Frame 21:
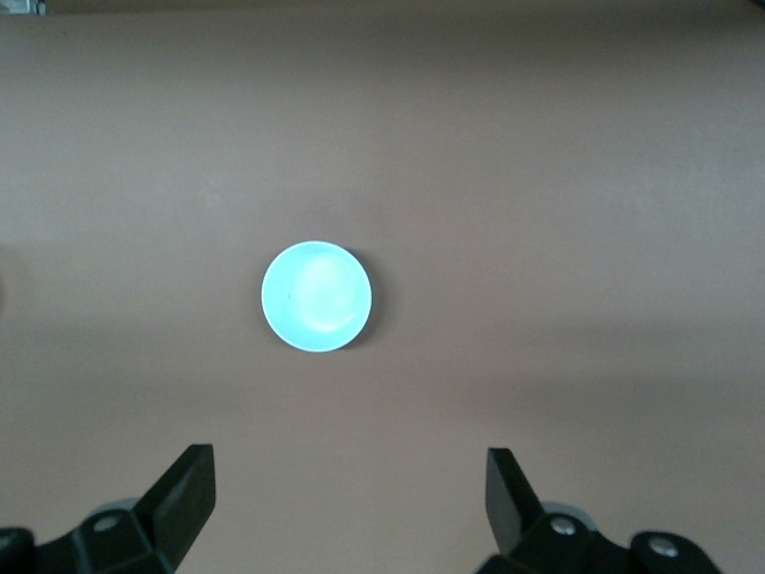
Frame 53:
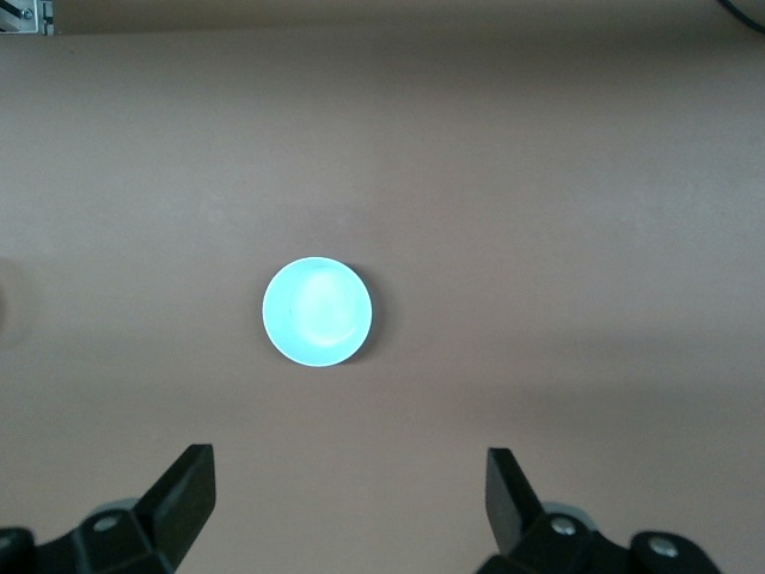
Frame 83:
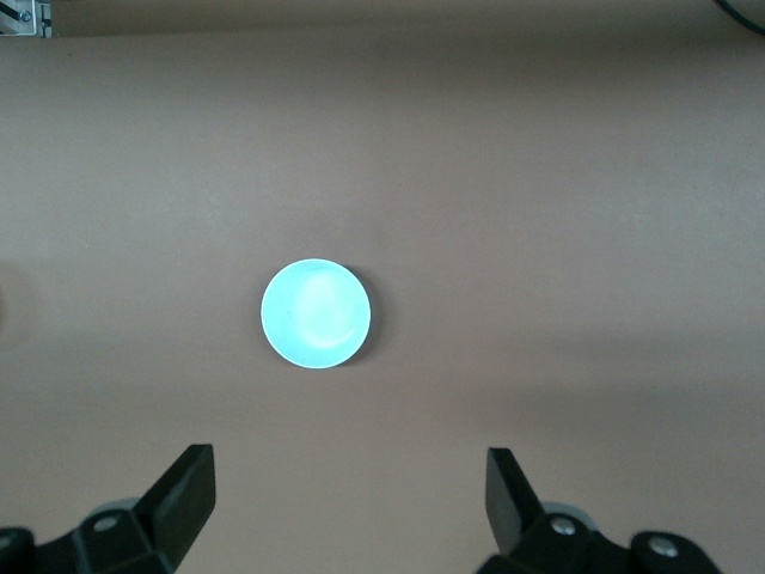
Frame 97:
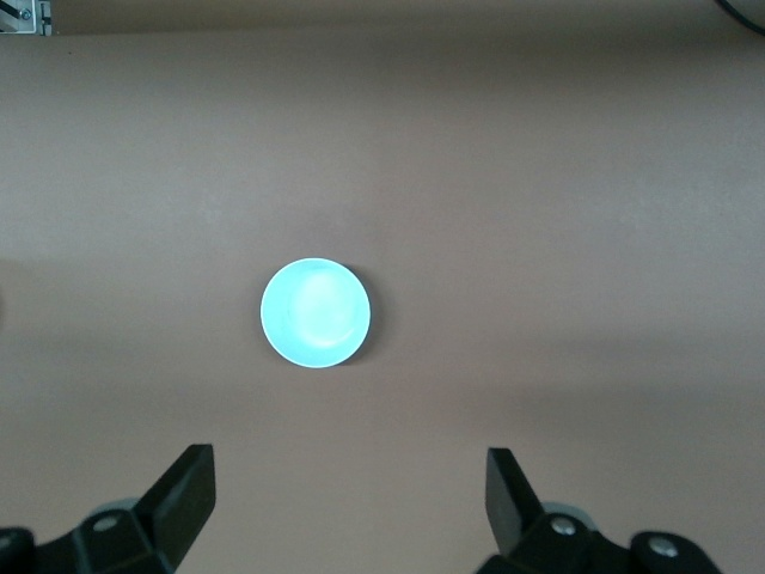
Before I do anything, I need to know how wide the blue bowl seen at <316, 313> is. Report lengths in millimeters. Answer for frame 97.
123 mm
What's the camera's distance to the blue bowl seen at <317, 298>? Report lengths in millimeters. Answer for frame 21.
540 mm
